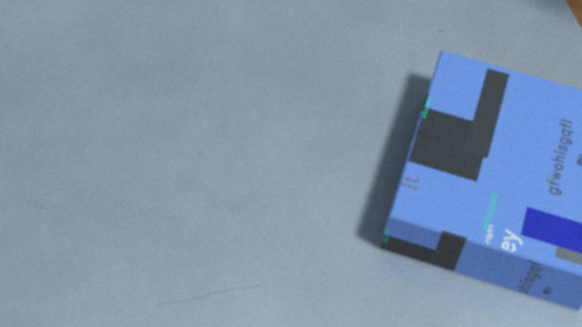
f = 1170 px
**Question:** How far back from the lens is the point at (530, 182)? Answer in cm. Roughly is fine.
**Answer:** roughly 46 centimeters

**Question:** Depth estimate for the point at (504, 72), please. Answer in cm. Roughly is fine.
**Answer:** roughly 49 centimeters

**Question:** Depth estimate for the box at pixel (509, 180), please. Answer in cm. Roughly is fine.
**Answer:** roughly 46 centimeters

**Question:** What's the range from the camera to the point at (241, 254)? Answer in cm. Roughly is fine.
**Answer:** roughly 46 centimeters

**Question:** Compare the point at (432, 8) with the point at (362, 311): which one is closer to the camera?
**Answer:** the point at (362, 311)

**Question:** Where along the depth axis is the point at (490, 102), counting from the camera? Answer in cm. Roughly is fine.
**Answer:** roughly 48 centimeters

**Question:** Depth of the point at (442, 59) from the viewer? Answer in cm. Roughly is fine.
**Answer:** roughly 50 centimeters

